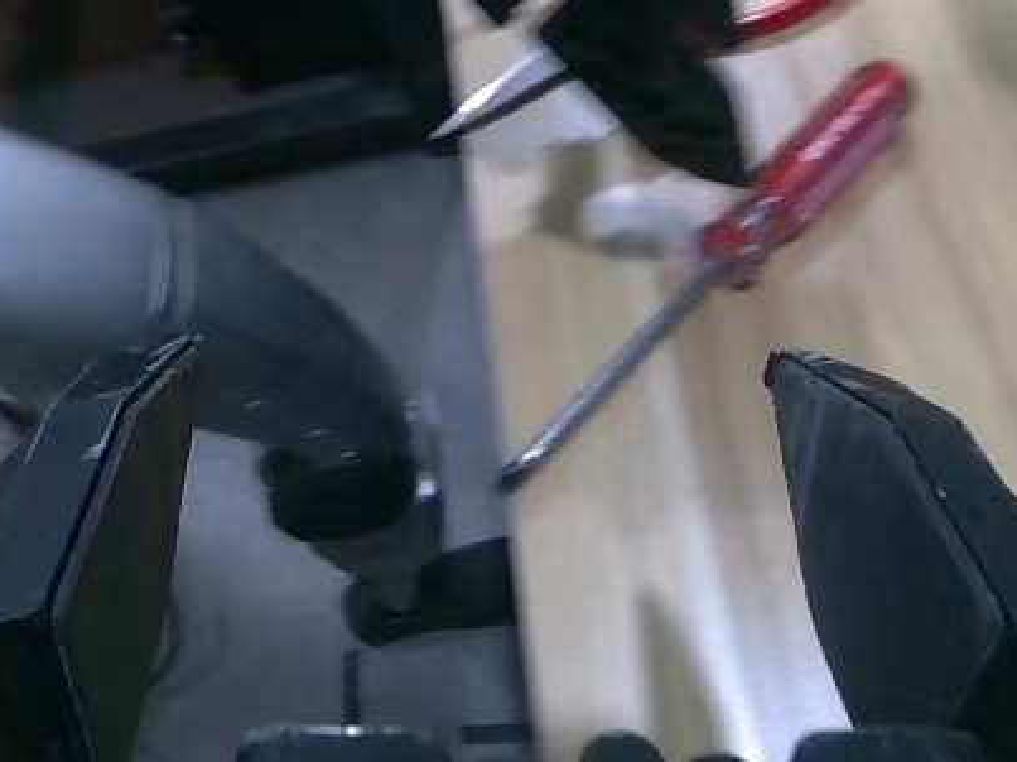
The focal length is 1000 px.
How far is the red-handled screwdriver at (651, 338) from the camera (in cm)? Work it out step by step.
Real size ≈ 17.4 cm
Endpoints: (504, 493), (904, 73)
Apparent size = √((904 - 504)² + (493 - 73)²) = 580 px
Depth = focal length × real size / apparent size = 1000 × 17.4 / 580 = 30.0 cm
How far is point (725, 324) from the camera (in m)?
0.294
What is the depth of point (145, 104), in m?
1.215
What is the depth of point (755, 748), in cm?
24.1
